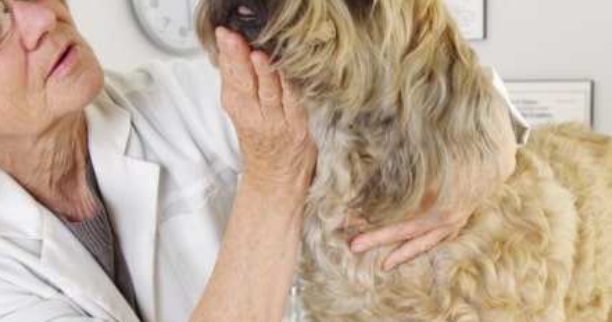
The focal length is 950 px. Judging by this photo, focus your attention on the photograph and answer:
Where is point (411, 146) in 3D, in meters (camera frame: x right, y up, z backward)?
(0.15, 0.02, -1.30)

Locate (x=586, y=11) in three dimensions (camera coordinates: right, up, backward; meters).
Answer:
(0.86, 0.45, -2.90)

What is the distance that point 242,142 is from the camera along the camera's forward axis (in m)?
1.25

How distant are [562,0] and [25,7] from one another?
200 centimetres

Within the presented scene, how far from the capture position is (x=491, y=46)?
10.4 ft

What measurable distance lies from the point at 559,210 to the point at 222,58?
0.59 metres

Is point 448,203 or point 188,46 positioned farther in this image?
point 188,46

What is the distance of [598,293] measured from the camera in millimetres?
1556

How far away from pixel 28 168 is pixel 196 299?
1.12 feet

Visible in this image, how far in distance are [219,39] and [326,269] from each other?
1.23ft

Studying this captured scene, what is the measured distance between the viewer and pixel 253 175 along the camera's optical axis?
1.28 m

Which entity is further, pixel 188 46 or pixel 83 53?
pixel 188 46

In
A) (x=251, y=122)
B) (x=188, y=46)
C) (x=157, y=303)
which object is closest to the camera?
(x=251, y=122)

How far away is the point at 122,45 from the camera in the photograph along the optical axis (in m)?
3.34

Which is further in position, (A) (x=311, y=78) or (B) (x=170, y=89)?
(B) (x=170, y=89)

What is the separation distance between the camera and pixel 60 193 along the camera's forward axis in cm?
157

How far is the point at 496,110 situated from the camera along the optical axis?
1.35 metres

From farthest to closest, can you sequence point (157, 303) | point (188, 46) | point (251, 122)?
point (188, 46) > point (157, 303) > point (251, 122)

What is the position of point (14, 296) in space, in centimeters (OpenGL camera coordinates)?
(-40, -19, -132)

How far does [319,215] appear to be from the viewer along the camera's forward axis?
1349 mm

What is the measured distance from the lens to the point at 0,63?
136 cm

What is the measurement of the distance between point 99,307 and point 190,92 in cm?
45

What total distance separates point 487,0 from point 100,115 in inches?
75.2
